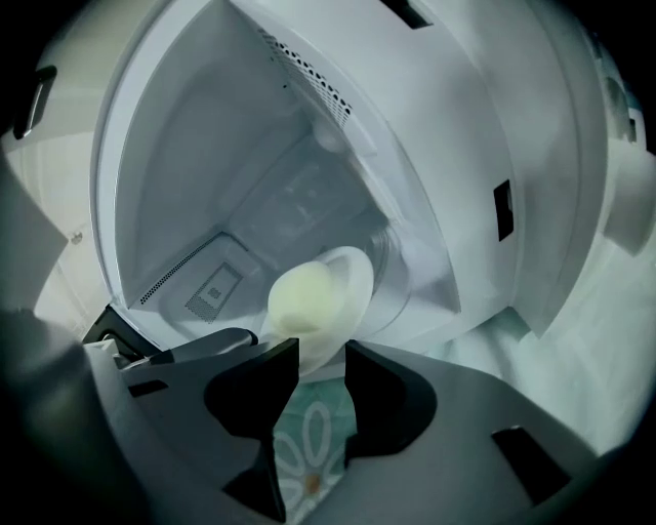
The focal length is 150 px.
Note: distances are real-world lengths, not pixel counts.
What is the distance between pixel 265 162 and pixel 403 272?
0.876ft

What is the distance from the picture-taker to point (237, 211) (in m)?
0.303

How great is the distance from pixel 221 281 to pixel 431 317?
34.5 centimetres

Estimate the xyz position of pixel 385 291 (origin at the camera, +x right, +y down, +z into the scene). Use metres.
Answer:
(0.050, 0.024, 0.124)

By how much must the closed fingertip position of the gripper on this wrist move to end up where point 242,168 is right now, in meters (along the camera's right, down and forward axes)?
(-0.123, -0.199, 0.094)

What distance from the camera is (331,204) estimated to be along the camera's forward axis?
0.304 meters

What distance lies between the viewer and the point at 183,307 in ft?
0.631

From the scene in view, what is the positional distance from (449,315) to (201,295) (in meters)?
0.340

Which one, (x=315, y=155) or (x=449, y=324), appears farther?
(x=315, y=155)

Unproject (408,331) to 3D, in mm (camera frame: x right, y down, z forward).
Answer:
(55, 46, 92)

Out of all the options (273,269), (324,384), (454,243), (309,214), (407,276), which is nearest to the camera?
(454,243)

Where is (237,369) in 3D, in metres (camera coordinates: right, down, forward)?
(-0.038, 0.046, 0.054)

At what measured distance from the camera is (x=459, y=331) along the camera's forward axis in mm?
82

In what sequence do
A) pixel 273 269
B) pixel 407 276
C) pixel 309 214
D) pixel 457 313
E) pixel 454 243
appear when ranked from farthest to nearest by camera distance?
pixel 273 269 → pixel 309 214 → pixel 407 276 → pixel 457 313 → pixel 454 243

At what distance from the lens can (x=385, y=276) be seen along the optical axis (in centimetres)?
13.5

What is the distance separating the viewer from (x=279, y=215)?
12.63 inches

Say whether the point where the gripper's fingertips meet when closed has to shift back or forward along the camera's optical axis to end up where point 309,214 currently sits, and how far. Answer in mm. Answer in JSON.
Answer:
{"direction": "forward", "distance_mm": 213}

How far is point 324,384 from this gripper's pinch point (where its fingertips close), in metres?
0.084

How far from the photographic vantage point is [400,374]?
5.2 centimetres

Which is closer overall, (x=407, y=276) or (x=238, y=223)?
(x=407, y=276)

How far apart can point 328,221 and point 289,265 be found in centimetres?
13.3

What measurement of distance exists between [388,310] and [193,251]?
32.2 centimetres

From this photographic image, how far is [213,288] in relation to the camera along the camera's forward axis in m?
0.260

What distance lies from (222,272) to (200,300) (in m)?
0.083

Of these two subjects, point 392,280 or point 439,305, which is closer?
point 439,305

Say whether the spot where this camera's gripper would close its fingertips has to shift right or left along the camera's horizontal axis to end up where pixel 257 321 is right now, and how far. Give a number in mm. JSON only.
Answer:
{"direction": "left", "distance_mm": 115}

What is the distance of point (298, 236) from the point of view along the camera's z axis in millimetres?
348
